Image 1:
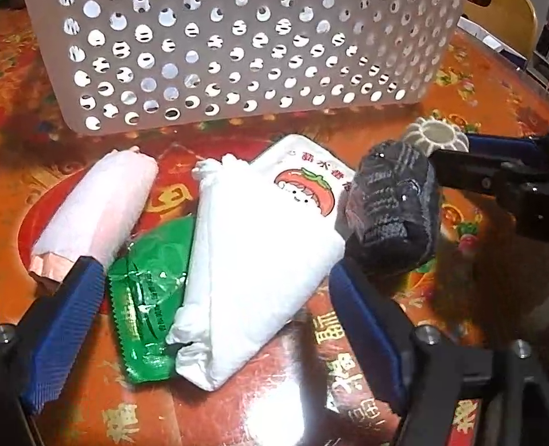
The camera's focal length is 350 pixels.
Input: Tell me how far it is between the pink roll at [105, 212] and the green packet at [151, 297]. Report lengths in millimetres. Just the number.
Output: 40
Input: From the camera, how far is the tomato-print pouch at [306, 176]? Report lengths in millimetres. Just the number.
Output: 182
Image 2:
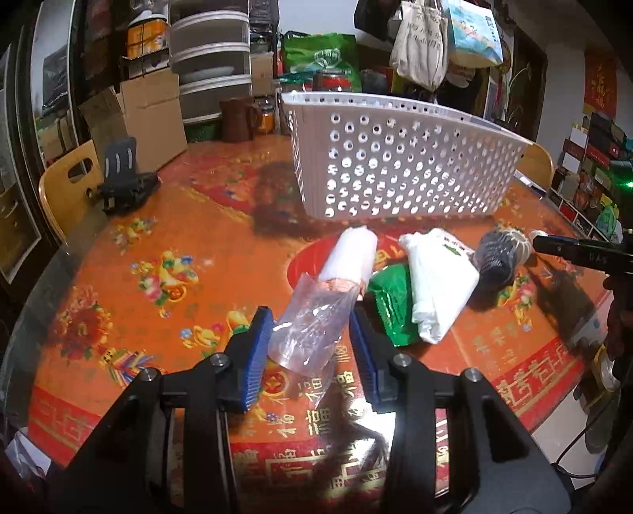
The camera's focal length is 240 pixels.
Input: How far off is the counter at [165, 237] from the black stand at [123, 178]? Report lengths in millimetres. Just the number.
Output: 153
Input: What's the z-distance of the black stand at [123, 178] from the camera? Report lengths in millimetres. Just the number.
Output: 270
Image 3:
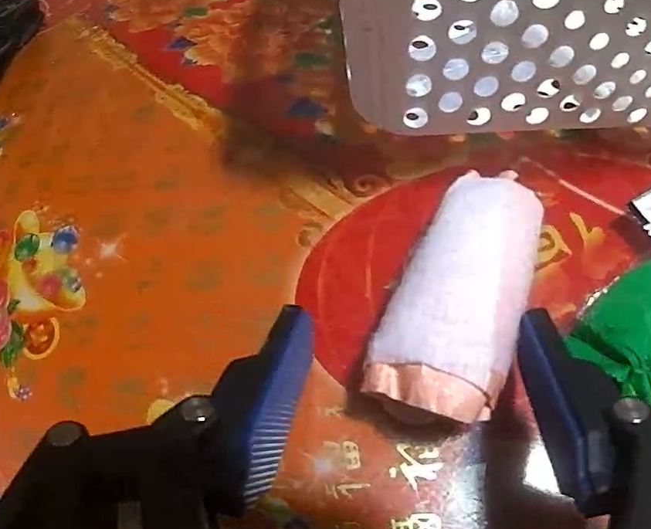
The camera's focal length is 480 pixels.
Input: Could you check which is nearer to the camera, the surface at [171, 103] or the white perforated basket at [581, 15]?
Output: white perforated basket at [581, 15]
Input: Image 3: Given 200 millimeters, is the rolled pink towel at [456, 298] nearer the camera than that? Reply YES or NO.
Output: YES.
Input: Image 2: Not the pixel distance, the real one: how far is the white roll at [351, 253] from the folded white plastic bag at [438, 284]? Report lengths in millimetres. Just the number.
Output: 67
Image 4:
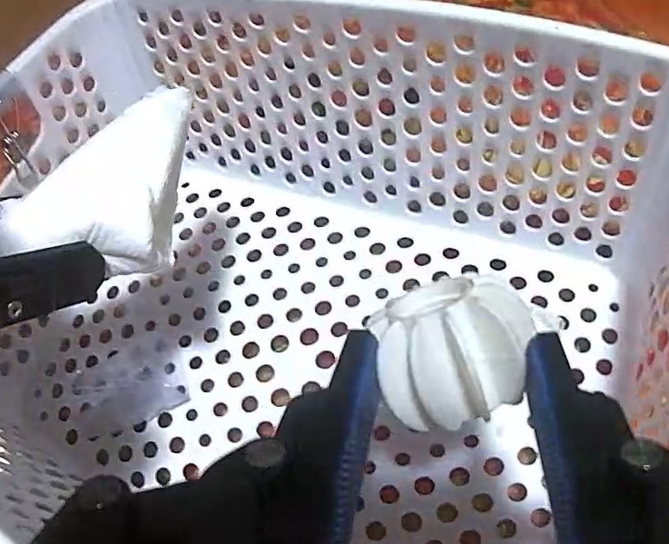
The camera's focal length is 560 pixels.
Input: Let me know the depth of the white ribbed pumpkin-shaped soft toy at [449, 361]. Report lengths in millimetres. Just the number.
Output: 124
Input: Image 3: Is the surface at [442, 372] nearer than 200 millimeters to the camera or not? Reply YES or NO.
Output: YES.
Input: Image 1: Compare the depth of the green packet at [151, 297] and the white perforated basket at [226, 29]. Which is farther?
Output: white perforated basket
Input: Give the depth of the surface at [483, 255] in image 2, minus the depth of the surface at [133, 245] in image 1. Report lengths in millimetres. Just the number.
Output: 31
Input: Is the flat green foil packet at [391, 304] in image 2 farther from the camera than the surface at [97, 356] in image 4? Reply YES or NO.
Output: NO.
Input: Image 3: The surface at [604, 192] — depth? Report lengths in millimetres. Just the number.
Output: 161
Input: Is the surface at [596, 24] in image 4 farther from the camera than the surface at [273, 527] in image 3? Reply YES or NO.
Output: YES.
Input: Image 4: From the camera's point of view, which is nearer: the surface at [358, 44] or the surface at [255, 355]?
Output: surface at [358, 44]
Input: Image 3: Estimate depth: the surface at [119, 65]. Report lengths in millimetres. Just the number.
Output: 235
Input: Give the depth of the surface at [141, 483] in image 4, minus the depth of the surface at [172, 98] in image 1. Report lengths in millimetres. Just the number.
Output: 53
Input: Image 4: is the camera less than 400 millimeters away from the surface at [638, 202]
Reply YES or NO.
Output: YES.
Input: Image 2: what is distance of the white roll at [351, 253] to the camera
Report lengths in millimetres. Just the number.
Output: 176
